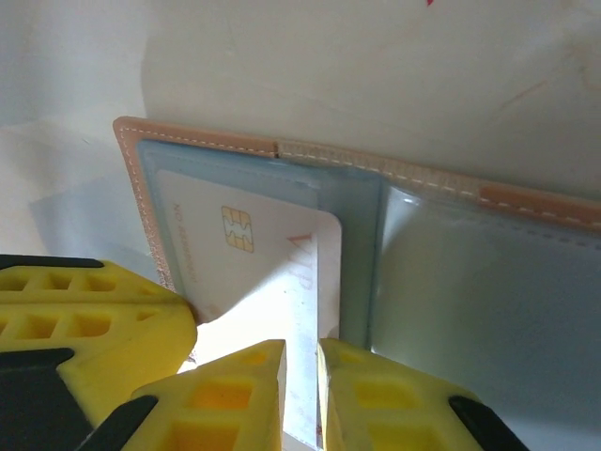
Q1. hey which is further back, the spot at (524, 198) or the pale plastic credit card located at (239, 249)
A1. the pale plastic credit card located at (239, 249)

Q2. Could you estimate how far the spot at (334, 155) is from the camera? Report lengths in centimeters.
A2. 7.7 cm

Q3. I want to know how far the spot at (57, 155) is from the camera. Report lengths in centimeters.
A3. 15.5 cm

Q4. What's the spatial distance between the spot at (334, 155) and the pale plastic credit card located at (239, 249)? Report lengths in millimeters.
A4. 36 mm

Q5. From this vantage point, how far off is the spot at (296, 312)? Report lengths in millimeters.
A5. 96 mm

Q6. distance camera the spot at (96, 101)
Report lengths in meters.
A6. 0.120 m

